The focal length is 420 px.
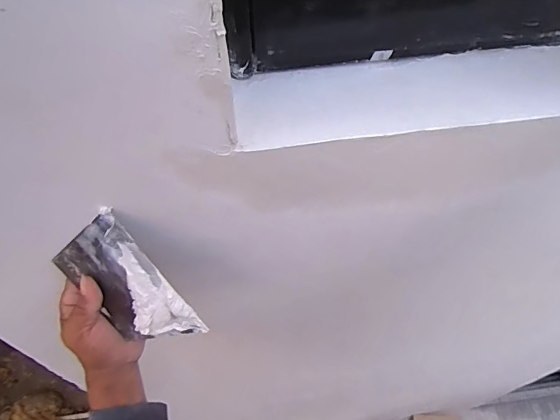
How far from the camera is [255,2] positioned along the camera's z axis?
31.4 cm

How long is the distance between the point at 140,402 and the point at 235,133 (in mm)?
321

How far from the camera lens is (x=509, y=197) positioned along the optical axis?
44.9 cm

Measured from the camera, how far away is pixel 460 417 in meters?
1.828

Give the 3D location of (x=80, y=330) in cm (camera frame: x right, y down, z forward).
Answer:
(-18.7, 11.3, 39.2)

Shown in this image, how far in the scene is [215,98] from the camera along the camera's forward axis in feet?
0.892

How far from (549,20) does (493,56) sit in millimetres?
47

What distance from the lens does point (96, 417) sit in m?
0.428

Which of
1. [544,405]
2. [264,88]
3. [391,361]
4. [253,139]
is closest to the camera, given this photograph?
[253,139]

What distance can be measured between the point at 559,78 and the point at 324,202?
0.226 m

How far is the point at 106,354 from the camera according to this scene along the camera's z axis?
0.415 m

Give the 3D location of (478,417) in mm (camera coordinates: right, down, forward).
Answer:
(842, 883, 1841)

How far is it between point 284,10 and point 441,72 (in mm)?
154

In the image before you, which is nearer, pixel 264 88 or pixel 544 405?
pixel 264 88

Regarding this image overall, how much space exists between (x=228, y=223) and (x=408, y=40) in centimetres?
22.7

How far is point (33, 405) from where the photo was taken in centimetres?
179.7

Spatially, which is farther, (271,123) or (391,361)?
(391,361)

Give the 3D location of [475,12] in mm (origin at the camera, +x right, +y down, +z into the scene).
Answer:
(155, -157, 343)

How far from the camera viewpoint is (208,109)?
0.277m

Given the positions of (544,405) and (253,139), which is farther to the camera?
(544,405)

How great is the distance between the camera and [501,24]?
1.171 feet

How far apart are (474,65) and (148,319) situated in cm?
37.7

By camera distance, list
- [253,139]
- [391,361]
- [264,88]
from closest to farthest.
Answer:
[253,139] < [264,88] < [391,361]
